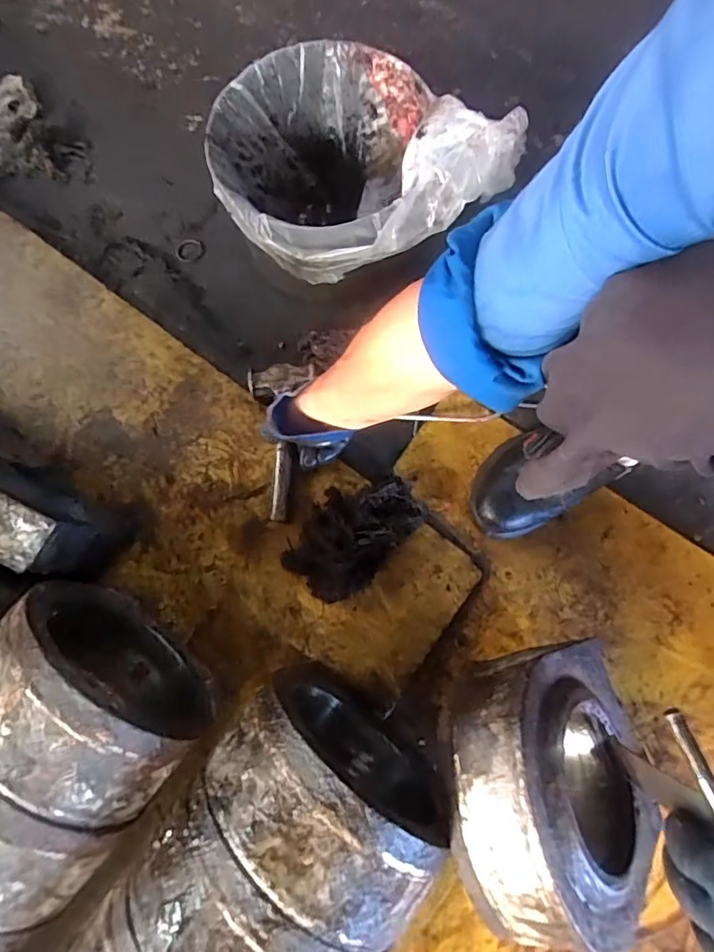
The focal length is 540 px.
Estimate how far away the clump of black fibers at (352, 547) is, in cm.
68.6
